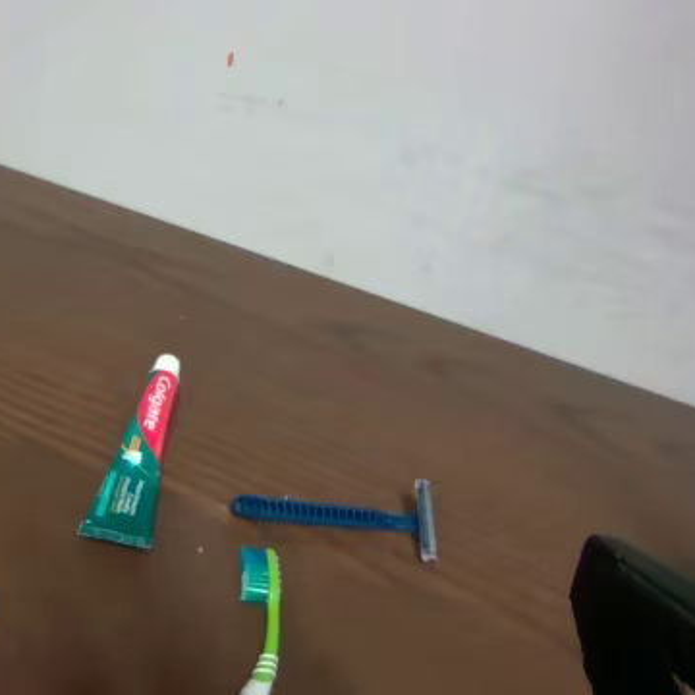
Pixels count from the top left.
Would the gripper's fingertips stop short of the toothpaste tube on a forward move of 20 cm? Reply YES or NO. NO
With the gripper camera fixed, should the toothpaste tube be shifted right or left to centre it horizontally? right
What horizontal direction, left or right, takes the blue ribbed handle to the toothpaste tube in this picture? left
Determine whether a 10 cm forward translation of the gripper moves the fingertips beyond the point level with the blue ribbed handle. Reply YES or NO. NO
